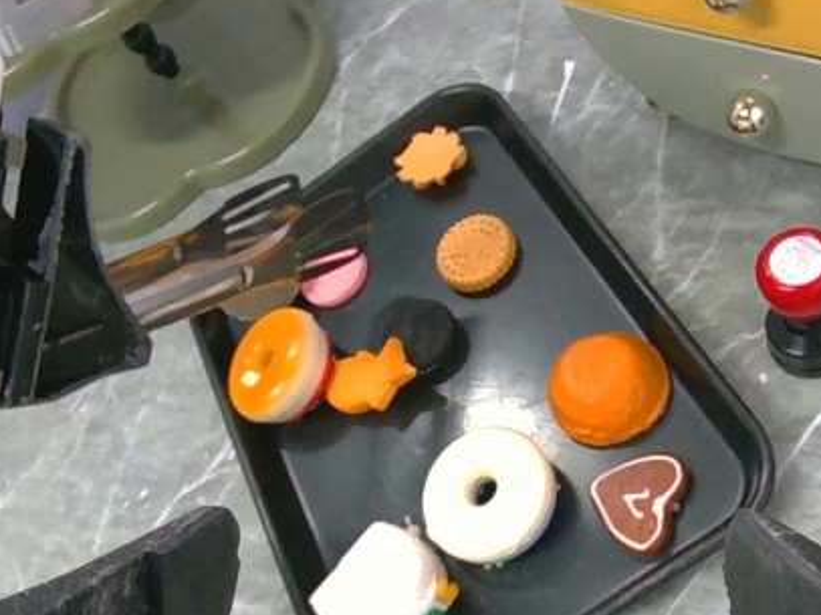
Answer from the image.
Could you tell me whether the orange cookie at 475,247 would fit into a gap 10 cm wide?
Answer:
yes
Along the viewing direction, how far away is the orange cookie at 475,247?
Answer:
Its depth is about 50.6 cm.
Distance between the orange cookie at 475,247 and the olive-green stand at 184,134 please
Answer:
approx 29.0 cm
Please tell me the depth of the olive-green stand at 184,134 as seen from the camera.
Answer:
It's 65.2 cm away.
